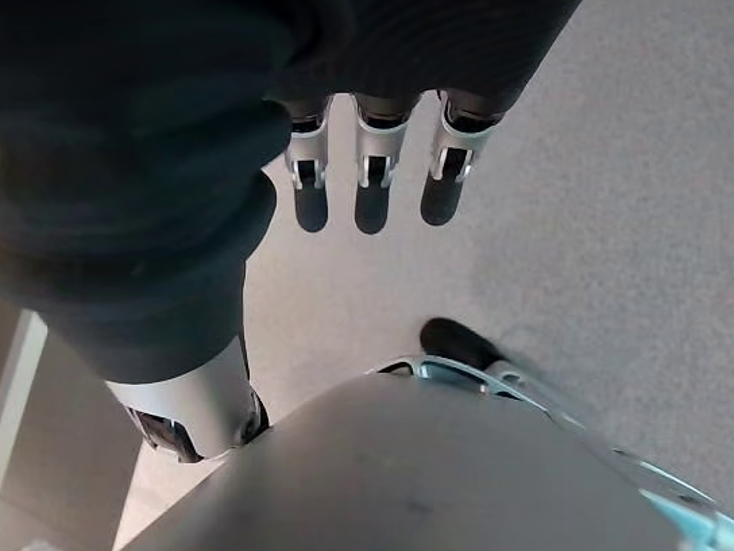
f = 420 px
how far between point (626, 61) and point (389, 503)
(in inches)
Around 28.6 in.
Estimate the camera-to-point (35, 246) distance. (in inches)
Around 2.8 in.
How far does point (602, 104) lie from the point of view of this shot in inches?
Around 25.3 in.
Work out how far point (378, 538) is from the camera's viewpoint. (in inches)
Around 4.1 in.
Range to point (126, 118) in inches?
Around 2.4 in.
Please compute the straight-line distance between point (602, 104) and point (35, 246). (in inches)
Around 28.4 in.
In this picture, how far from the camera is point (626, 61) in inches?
Around 25.5 in.
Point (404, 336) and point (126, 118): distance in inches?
Around 23.4 in.
